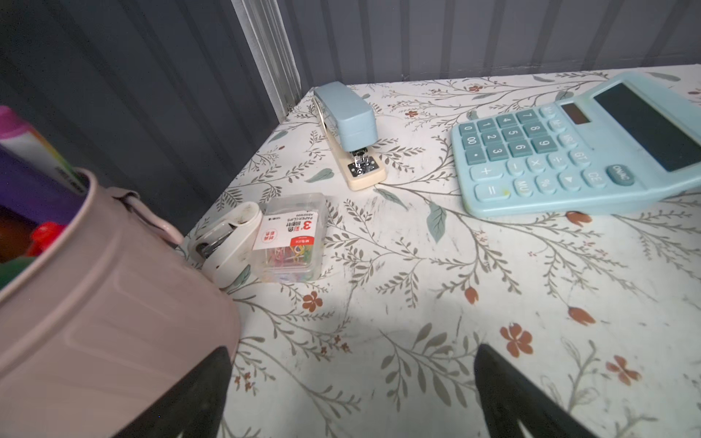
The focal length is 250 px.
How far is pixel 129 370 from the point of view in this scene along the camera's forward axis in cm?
10.5

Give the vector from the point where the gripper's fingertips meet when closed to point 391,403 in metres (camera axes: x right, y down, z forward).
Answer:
(0.022, 0.043, 0.037)

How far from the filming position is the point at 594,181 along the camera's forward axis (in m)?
0.166

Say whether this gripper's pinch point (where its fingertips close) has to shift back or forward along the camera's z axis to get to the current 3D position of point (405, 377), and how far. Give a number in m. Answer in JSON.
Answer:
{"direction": "forward", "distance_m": 0.043}

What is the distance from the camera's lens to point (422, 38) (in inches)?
13.45

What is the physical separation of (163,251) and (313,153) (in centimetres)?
20.1

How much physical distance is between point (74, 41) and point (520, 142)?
0.385 m

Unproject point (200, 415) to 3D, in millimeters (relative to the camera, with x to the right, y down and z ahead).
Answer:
(-49, 60, 80)

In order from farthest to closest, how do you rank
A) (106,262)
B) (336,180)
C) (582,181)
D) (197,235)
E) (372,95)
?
(372,95) > (336,180) > (197,235) > (582,181) > (106,262)

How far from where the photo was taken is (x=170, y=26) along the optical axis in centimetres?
27.4

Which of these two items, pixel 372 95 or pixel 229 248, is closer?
pixel 229 248

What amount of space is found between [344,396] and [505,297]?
0.112 m

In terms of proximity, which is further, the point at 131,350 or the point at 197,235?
the point at 197,235

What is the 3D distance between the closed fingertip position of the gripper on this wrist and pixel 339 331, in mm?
69

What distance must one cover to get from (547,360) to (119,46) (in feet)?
1.341

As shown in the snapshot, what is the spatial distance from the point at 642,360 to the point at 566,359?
34mm

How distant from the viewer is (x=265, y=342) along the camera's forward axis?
166 mm

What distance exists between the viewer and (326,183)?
25.8 centimetres

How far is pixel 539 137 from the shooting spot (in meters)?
0.207

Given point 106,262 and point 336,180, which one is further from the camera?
point 336,180

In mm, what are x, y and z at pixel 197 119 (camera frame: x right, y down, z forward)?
(-195, -120, 314)

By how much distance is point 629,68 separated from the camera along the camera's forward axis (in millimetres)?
294

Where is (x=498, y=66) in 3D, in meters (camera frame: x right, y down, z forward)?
(0.203, -0.196, 0.336)

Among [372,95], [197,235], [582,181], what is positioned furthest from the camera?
[372,95]

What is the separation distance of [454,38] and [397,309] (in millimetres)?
346

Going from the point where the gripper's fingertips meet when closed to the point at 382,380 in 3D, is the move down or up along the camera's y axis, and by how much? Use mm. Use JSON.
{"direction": "down", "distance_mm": 35}

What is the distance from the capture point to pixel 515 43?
1.029 ft
